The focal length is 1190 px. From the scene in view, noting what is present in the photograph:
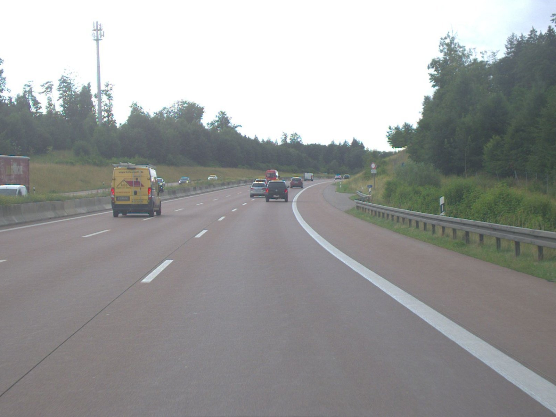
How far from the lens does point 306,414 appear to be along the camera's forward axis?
8.08 meters

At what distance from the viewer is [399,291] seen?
58.5ft

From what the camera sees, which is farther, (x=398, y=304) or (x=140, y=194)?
(x=140, y=194)

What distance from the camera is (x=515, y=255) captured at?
25.5 metres

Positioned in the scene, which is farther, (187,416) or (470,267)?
(470,267)

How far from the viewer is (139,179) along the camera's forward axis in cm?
5692

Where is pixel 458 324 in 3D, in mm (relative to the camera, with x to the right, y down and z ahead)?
(2041, 1309, 13540)

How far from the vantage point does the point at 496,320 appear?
13926 millimetres

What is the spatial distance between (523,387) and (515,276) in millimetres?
12055

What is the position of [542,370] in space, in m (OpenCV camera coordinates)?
(2.24, 1.37, 10.14)

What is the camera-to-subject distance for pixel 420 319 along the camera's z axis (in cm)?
1404

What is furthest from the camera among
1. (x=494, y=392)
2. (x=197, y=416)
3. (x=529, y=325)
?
(x=529, y=325)

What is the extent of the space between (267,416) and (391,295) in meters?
9.13

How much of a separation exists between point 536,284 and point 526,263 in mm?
4534

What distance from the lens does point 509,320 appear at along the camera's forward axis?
14.0m

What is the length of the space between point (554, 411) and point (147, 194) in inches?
1940

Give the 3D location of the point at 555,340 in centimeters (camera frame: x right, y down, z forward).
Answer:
(283, 134, 1221)

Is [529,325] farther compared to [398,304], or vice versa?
[398,304]

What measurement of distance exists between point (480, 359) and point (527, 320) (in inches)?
134

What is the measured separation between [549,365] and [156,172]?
47.4 meters

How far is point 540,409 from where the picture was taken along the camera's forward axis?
8.35m

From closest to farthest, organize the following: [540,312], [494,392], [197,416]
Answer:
[197,416], [494,392], [540,312]

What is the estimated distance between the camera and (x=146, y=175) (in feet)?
187
